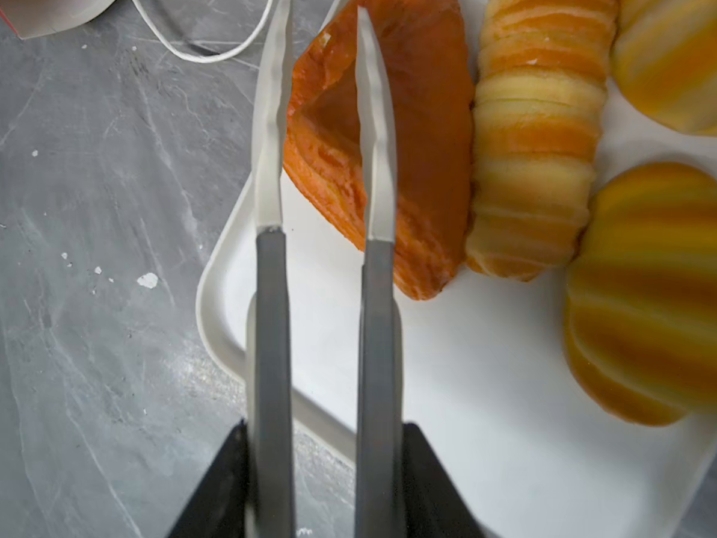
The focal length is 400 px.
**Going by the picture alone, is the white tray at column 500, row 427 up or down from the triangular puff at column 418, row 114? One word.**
down

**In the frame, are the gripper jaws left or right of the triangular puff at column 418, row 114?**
left

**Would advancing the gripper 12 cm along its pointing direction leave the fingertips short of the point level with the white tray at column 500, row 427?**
No

